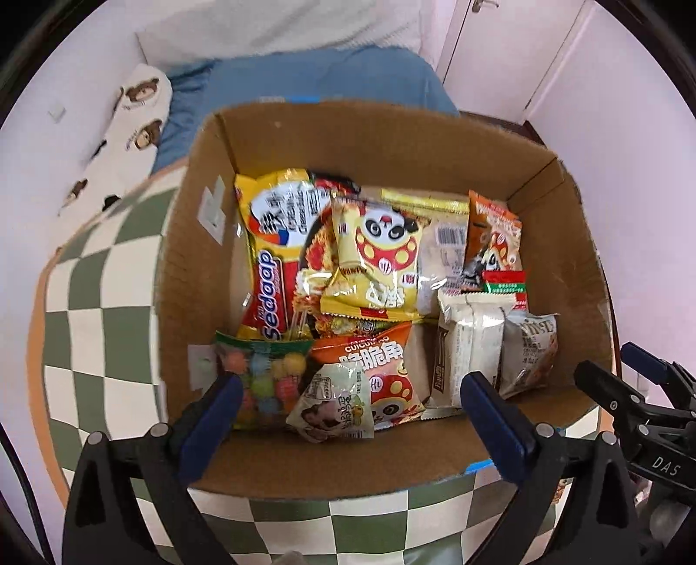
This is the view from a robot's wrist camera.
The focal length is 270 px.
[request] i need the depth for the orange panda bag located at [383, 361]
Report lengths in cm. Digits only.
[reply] 18.3
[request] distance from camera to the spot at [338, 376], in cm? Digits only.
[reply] 16.9
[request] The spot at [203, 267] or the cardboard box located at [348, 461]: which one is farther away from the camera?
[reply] spot at [203, 267]
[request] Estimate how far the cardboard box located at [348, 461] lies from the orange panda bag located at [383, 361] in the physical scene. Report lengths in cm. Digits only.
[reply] 7.4
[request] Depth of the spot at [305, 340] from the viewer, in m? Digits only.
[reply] 0.187
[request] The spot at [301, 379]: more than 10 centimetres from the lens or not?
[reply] Yep.
